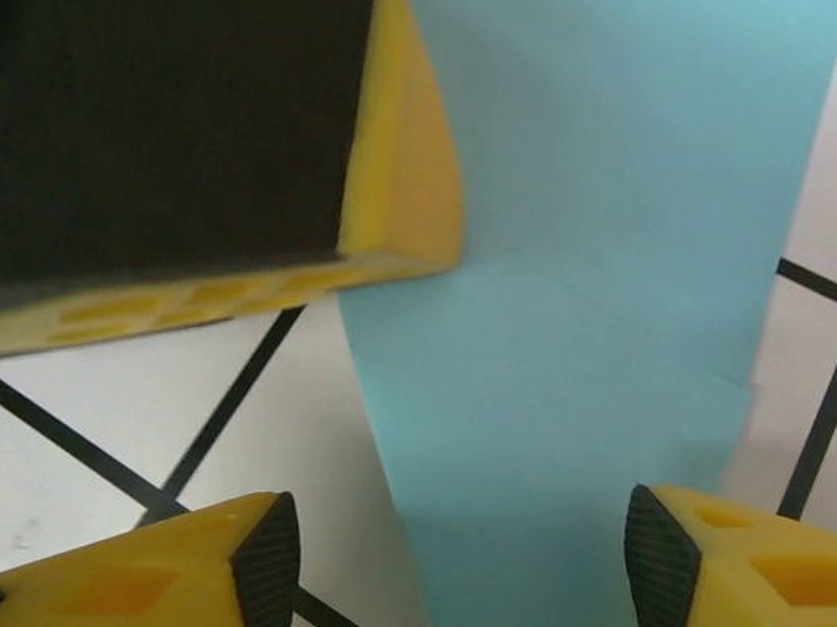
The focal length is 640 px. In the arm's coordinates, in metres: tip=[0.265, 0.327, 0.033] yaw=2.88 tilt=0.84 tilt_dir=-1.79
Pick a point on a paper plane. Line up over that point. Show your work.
Paper plane: at (595, 298)
Where the gripper would land: (469, 527)
Offset right in the picture ≈ 0.026 m
Offset up in the picture ≈ 0.042 m
Picture right, in the arm's axes = (cos(yaw), sin(yaw)) = (cos(2.88), sin(2.88)) = (-0.966, 0.259)
Picture up, in the arm's axes = (-sin(yaw), cos(yaw)) = (-0.259, -0.966)
Move = offset right × picture right + offset up × picture up = 0.026 × (-0.966, 0.259) + 0.042 × (-0.259, -0.966) = (-0.036, -0.034) m
Goal = tip + move = (0.265, 0.327) + (-0.036, -0.034) = (0.229, 0.293) m
Distance to move = √((-0.036)² + (-0.034)²) = 0.050 m
Already lined up (within 0.02 m)? 0.050 ≥ 0.02, so no
